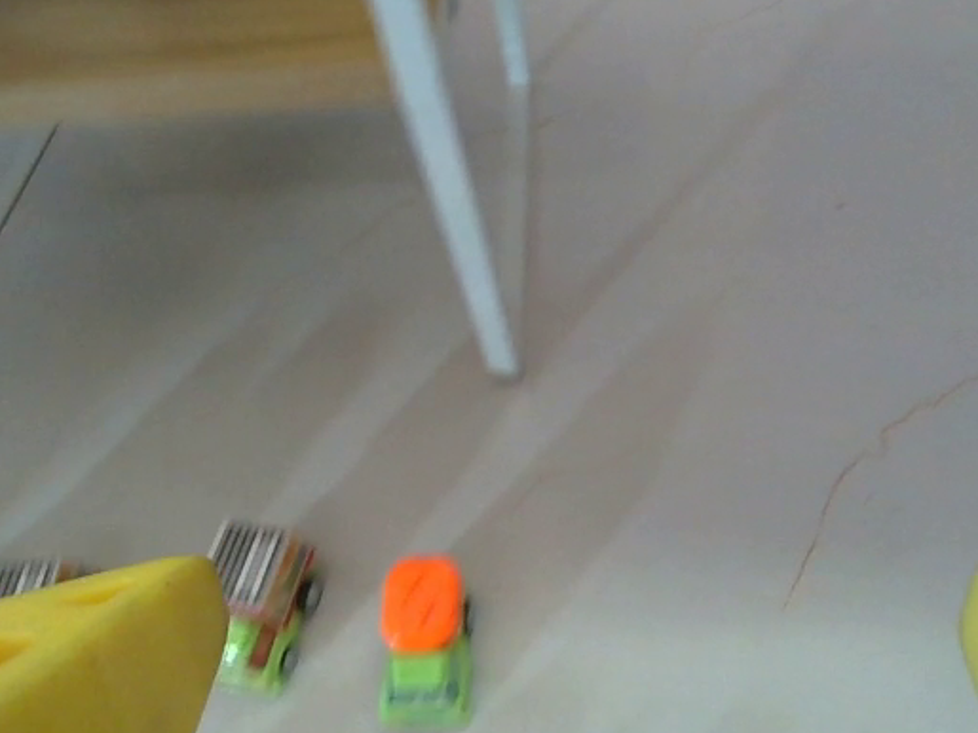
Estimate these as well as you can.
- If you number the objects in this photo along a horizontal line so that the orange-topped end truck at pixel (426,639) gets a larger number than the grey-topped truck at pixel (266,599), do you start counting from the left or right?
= left
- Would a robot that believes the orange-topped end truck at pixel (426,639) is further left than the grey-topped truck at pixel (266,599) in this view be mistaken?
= yes
